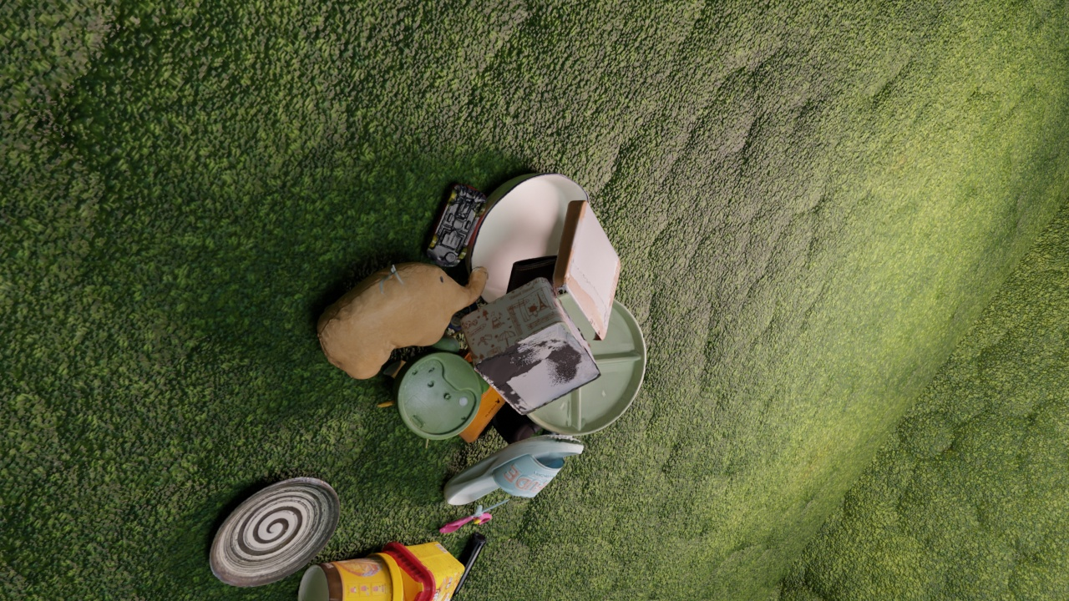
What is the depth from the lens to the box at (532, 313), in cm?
101.3
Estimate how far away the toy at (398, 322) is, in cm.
93.2
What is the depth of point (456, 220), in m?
0.95
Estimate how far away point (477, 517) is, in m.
1.26
